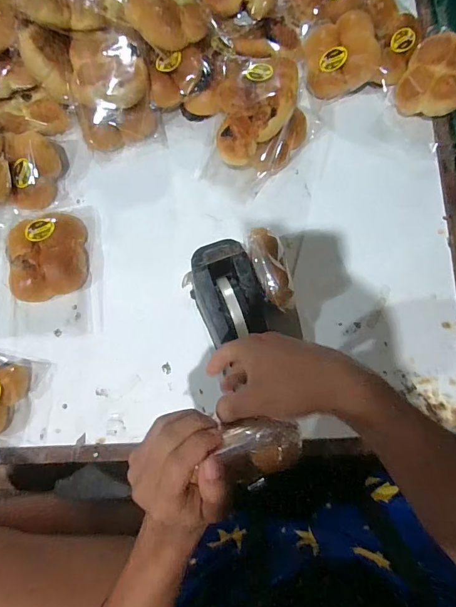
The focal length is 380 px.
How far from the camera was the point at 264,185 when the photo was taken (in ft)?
1.90

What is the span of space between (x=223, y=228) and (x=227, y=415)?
0.36 meters

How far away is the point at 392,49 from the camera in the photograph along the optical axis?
1.880ft

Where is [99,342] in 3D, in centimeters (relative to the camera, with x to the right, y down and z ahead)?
(-18.4, 5.6, 54.0)

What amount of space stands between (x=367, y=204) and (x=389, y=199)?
35 mm

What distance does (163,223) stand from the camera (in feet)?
1.90

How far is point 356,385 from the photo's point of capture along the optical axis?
10.04 inches

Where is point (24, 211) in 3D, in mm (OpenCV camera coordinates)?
(-302, -137, 560)

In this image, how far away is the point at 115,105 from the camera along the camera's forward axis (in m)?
0.55

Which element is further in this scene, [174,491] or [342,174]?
[342,174]

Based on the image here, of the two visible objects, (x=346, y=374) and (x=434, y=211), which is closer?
(x=346, y=374)

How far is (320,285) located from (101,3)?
1.815 ft

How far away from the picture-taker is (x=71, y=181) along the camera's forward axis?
588 mm

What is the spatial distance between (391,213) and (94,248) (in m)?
0.45

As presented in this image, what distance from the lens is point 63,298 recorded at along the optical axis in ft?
1.78

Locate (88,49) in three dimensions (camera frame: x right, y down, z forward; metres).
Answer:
(-0.198, -0.362, 0.537)

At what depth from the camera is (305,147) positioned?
1.929ft

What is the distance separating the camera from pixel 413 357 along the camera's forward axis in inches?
20.97

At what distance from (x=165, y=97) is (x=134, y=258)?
244mm

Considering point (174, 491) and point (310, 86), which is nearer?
point (174, 491)

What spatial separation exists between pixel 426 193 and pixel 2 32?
0.64 meters
